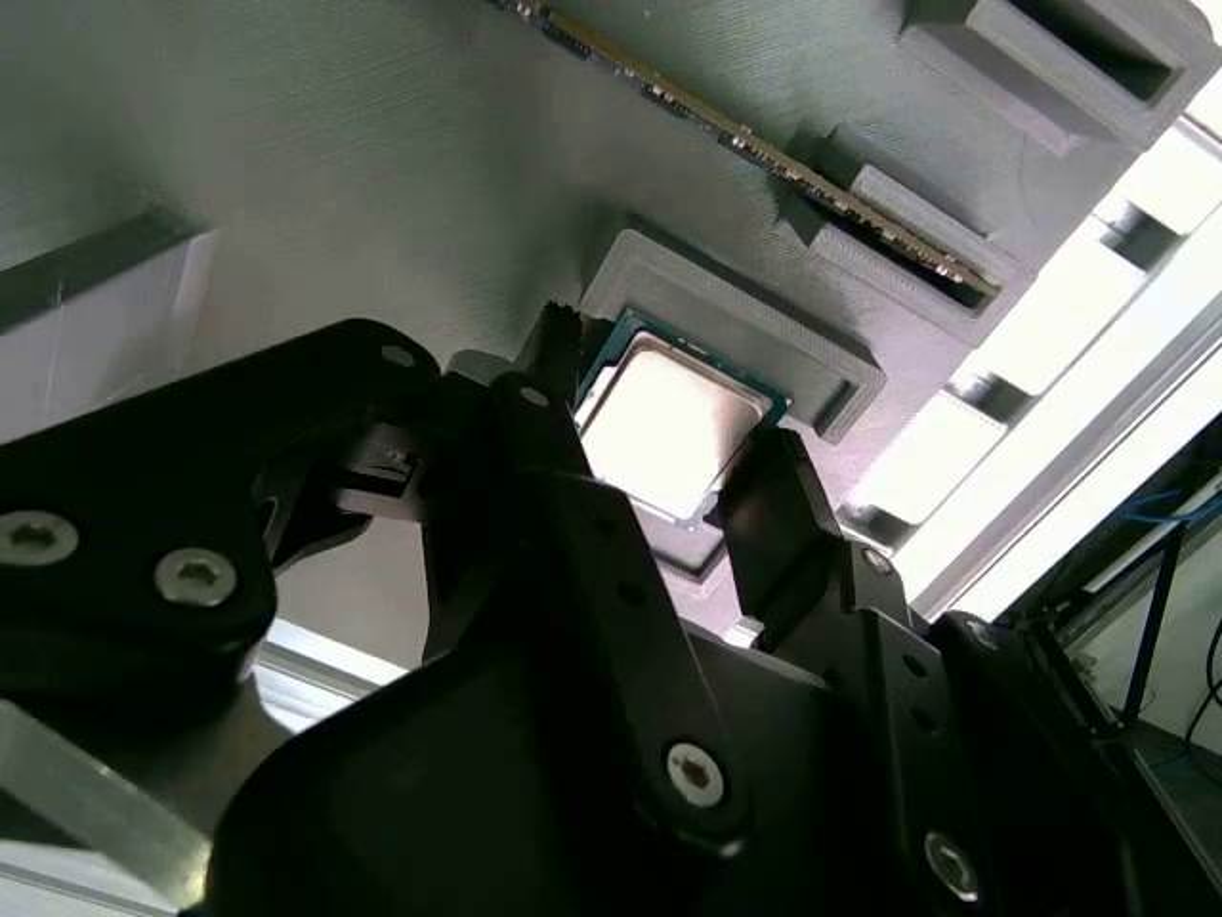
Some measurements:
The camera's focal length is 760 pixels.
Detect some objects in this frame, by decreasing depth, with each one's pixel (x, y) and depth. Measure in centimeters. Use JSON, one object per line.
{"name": "gray plastic block", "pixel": [831, 379], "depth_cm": 14.5}
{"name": "gray plastic block", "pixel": [808, 222], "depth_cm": 12.3}
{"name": "gray plastic block", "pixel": [1060, 71], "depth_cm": 10.5}

